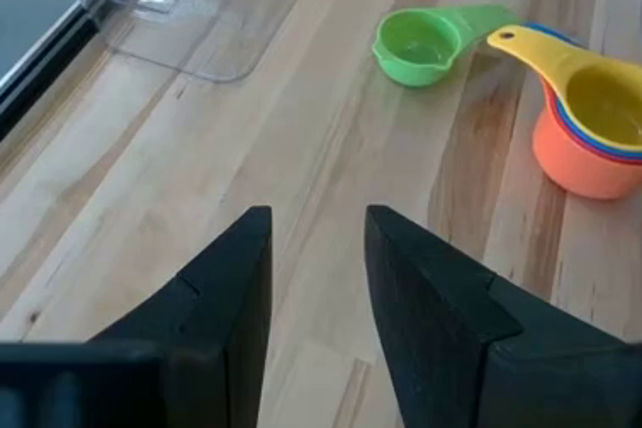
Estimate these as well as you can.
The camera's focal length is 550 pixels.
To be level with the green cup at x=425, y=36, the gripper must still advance 35.9 centimetres.
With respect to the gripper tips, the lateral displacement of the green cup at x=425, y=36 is 11.3 centimetres to the right.
